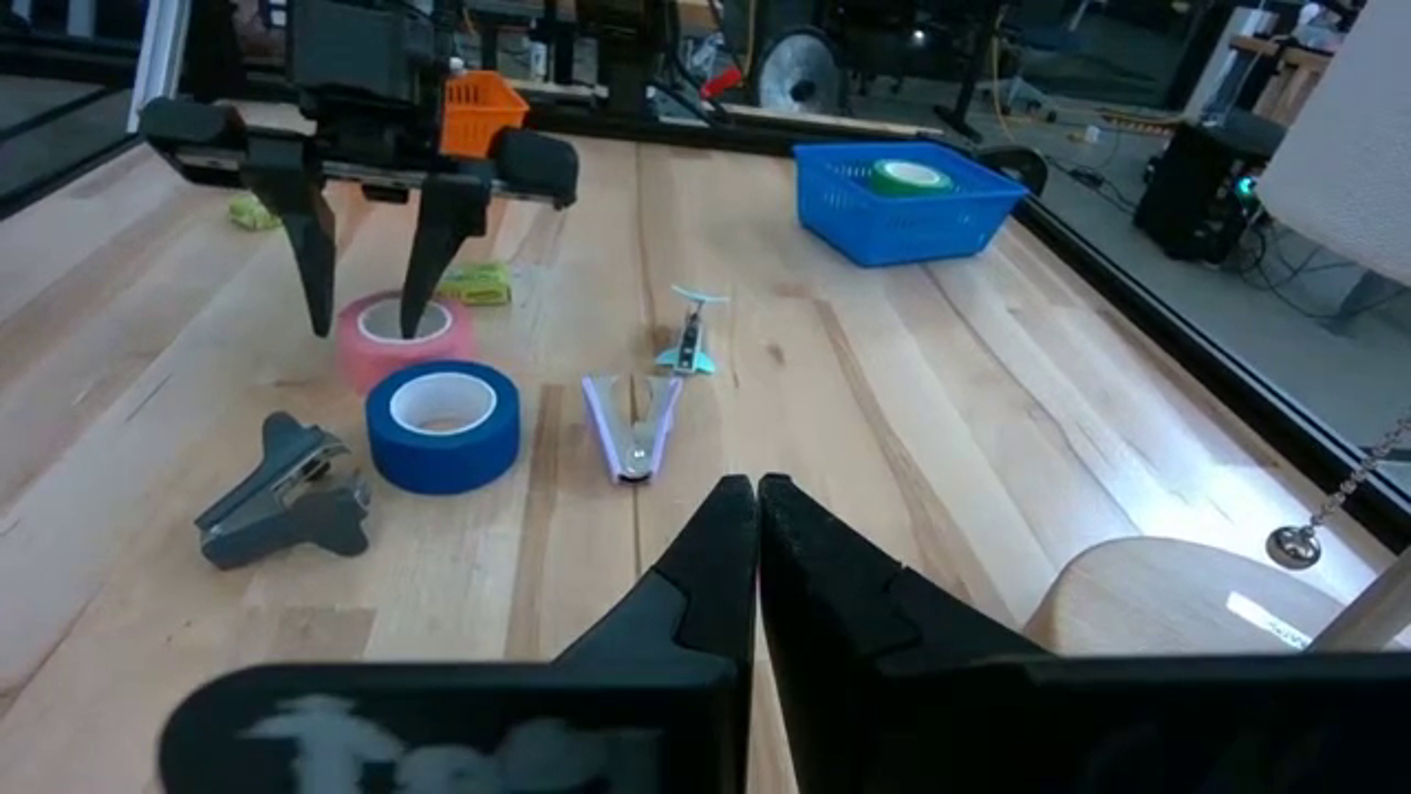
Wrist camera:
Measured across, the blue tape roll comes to 0.06 m.
